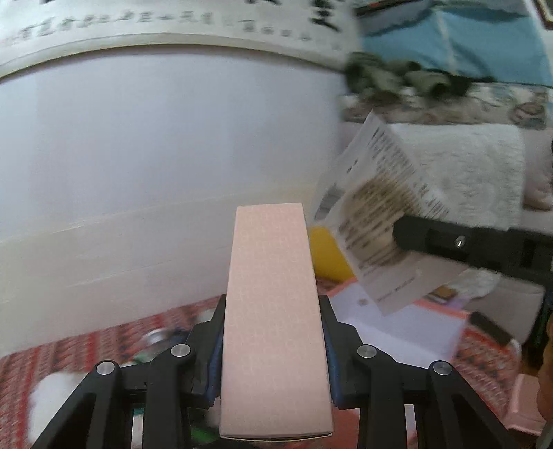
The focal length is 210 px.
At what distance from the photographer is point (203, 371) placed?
0.206 ft

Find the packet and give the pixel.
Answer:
[381, 220]

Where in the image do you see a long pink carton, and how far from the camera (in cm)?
(274, 321), 8.2 cm

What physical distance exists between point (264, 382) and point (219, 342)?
25mm

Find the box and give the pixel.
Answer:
[397, 321]

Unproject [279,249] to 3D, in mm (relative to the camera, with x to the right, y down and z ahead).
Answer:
(2, 10, 111)

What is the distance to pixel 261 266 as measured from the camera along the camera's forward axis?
0.103 m

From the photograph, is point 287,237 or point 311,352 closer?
point 311,352

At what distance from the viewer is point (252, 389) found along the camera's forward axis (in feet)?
0.206

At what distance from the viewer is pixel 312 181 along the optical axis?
0.793 metres

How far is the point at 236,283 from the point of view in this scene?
97 mm

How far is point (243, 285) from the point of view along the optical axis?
0.096 m

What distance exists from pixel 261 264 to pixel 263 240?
0.050ft

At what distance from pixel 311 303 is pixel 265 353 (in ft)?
0.095

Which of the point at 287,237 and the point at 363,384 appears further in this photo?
the point at 287,237

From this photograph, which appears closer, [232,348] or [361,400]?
[361,400]

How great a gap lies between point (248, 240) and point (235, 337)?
2.07 inches

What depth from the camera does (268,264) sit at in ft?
0.341

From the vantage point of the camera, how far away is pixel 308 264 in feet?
0.336

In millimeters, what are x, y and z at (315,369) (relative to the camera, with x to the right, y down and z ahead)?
(15, 52, 69)
